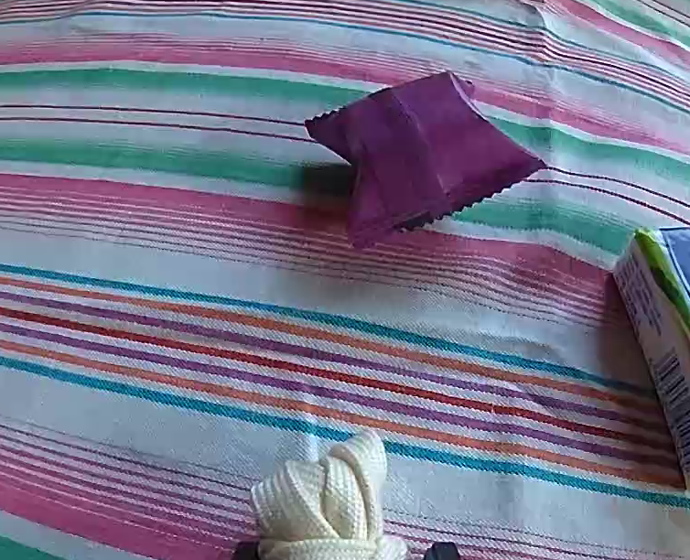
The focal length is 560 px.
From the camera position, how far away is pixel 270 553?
0.10 metres

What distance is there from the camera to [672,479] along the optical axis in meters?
0.13

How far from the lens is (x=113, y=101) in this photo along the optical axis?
0.20 metres

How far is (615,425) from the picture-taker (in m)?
0.14

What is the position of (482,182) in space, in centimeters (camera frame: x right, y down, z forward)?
(3.7, -2.7, 14.8)

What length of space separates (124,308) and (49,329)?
2.4 centimetres

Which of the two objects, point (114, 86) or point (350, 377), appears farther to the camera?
point (114, 86)

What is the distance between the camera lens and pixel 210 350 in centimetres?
14.5

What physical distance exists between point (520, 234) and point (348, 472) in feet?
0.32

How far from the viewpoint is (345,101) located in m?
0.20

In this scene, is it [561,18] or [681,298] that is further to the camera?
[561,18]

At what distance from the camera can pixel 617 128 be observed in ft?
0.68

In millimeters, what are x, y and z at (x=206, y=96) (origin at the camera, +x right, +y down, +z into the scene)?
(-52, -72, 204)

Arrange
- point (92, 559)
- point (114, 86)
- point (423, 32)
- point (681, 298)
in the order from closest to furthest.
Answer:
point (92, 559)
point (681, 298)
point (114, 86)
point (423, 32)

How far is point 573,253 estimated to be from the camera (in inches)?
6.57

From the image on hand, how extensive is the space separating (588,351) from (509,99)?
11.1 centimetres

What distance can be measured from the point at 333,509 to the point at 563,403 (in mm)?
72

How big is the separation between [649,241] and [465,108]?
63mm

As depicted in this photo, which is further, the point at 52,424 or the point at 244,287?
the point at 244,287

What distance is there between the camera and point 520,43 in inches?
9.23

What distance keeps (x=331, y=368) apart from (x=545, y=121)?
0.436 feet

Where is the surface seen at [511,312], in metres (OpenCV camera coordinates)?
(0.047, 0.008, 0.155)

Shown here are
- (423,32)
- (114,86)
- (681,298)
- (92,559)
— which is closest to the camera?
(92,559)
